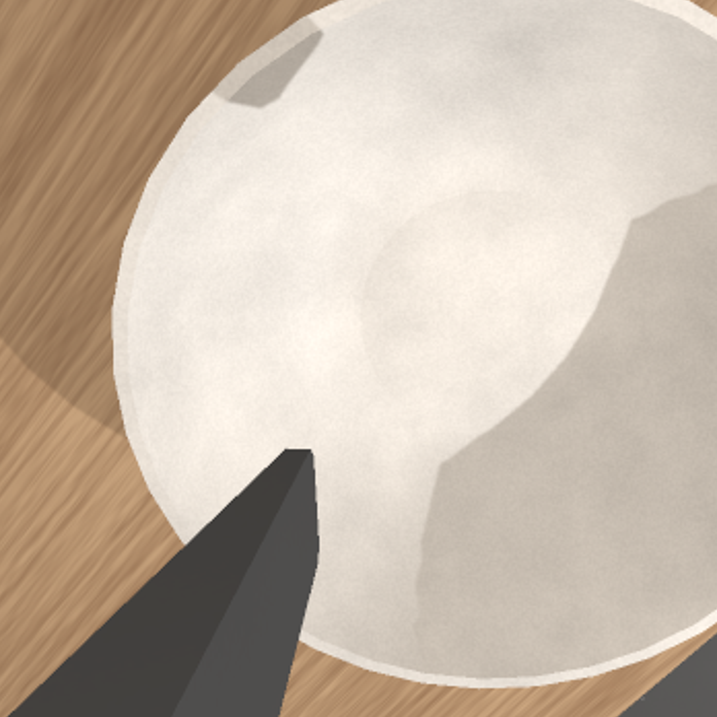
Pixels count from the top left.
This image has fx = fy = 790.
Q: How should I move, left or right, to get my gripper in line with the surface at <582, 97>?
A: It's right for the surface at <582, 97>.
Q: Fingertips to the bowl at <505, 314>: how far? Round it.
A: About 9 centimetres.
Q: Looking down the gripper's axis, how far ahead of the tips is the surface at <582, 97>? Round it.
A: Close to 8 centimetres.
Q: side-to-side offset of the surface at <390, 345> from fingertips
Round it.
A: Estimate: 3 centimetres left.
